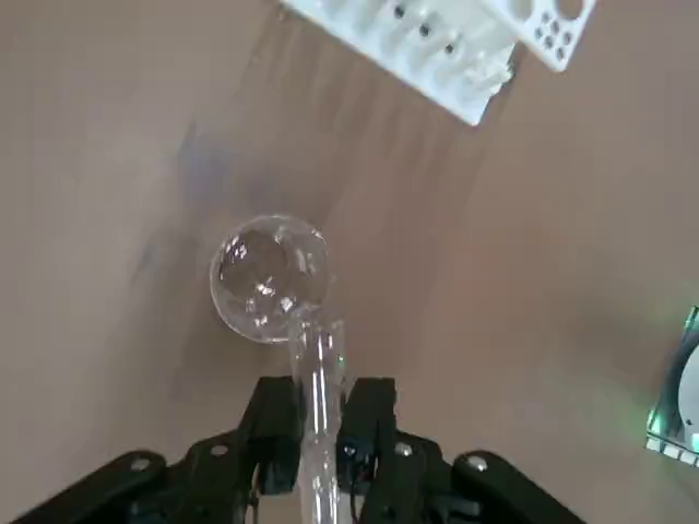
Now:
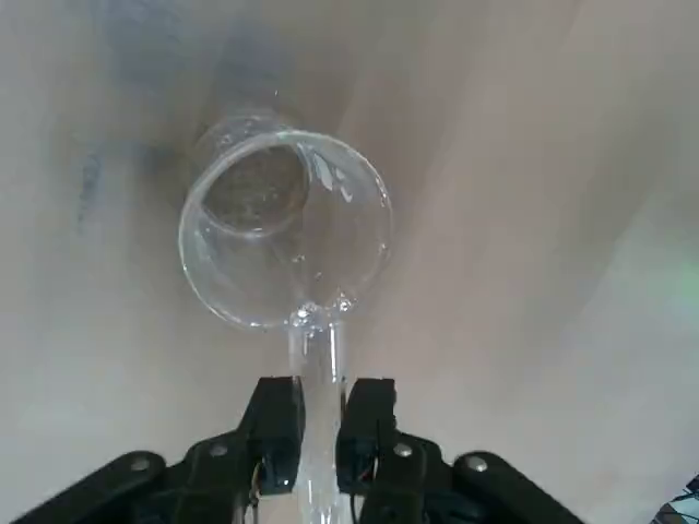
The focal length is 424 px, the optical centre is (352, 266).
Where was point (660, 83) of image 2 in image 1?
[541, 234]
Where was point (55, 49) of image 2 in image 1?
[152, 177]
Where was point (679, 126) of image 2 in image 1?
[563, 264]
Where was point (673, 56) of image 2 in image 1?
[546, 218]
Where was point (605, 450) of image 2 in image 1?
out of view
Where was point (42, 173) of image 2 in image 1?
[121, 245]
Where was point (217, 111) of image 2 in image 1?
[238, 221]
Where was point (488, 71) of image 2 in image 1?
[417, 214]
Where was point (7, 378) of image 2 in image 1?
[43, 395]
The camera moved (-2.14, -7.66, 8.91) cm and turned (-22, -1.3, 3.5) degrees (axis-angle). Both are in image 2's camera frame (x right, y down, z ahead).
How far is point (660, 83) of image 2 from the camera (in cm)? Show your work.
Match in image 1: (541, 234)
Lens distortion: small
Corrected for the turn = (541, 234) rotated by (22, 1.3, -3.5) degrees = (568, 41)
Parallax in x = 568 - 660 = -92 px
Pixels from centre = 568 - 352 = 216 px
Depth = (focal length × move right - pixels from centre × move ahead) / parallax = (424 × (-2.14) - 216 × 8.91) / (-92) = (-907.36 - 1924.56) / (-92) = -2831.92 / (-92) = 30.8 cm
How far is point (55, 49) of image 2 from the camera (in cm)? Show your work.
Match in image 1: (152, 177)
Lens distortion: small
Corrected for the turn = (152, 177) rotated by (22, 1.3, -3.5) degrees = (120, 0)
Parallax in x = 120 - 55 = 65 px
Pixels from centre = 120 - 352 = -232 px
Depth = (focal length × move right - pixels from centre × move ahead) / parallax = (424 × (-2.14) - (-232) × 8.91) / 65 = (-907.36 - (-2067.12)) / 65 = 1159.76 / 65 = 17.8 cm
